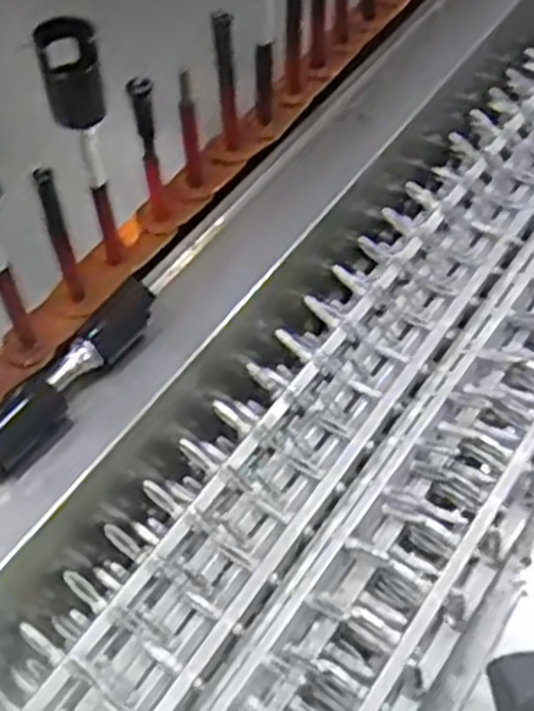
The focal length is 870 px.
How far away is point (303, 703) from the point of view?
0.639 meters

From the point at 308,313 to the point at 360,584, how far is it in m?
0.262

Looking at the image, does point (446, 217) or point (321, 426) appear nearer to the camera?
point (321, 426)

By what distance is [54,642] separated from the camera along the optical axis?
671 mm

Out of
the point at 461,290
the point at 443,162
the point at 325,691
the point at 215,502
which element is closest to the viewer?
the point at 325,691

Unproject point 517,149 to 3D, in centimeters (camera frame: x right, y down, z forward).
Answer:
(27.4, -22.6, 94.2)

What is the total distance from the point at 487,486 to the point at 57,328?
1.234 feet

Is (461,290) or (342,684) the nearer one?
(342,684)

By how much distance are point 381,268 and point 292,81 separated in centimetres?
20.5

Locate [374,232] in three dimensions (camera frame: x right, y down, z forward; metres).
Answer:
(0.112, -0.128, 0.897)

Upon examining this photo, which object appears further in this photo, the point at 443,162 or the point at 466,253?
the point at 443,162

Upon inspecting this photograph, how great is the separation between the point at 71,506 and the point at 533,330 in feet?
1.448

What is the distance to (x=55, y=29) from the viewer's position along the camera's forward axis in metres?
0.560

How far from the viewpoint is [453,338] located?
79.9 cm

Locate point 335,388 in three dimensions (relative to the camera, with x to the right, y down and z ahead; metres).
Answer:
(0.060, 0.029, 0.773)

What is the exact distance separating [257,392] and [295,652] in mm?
230

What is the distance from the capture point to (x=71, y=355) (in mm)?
673

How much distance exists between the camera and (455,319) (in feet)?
2.641

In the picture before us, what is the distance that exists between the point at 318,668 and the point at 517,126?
0.622 metres

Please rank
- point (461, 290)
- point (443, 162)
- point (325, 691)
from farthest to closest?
point (443, 162)
point (461, 290)
point (325, 691)

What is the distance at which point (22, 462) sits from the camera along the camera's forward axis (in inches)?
25.97

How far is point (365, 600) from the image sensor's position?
0.681 meters

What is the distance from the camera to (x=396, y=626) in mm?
674
